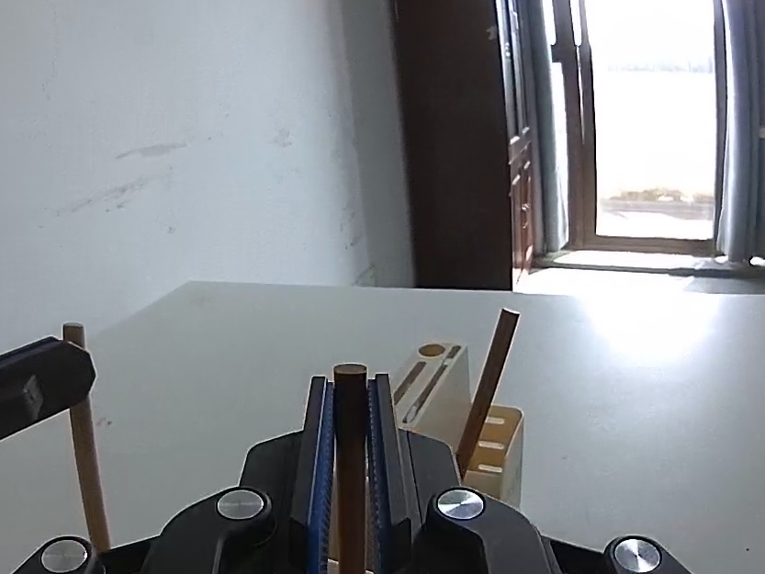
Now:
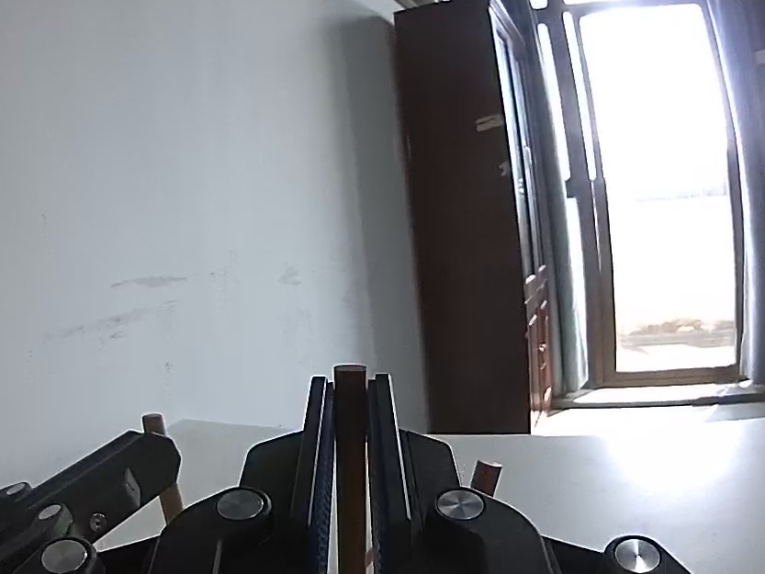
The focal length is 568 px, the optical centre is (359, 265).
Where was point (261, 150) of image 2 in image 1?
[252, 15]
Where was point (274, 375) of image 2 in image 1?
[269, 229]
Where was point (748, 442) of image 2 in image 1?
[721, 319]
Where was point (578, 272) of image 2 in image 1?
[561, 135]
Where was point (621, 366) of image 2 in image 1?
[601, 230]
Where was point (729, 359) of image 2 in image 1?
[707, 233]
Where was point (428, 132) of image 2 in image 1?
out of view
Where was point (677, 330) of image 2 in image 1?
[657, 199]
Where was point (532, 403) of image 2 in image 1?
[514, 261]
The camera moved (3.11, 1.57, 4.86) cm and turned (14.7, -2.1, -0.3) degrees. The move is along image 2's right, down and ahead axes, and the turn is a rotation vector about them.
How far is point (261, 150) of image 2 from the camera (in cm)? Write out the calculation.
In image 1: (252, 15)
Lens distortion: too large to triangulate
Depth: about 144.0 cm
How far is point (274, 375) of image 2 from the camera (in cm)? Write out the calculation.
In image 1: (269, 229)
Lens distortion: small
Corrected for the turn = (269, 229) rotated by (-14.7, 2.1, 0.3) degrees = (289, 376)
Disparity in x = 289 - 274 = 15 px
Pixels from centre = 289 - 359 = -70 px
Depth = (focal length * move right - pixels from centre * move ahead) / disparity = (568 * 3.11 - (-70) * 4.86) / 15 = (1766.48 - (-340.2)) / 15 = 2106.68 / 15 = 140.4 cm
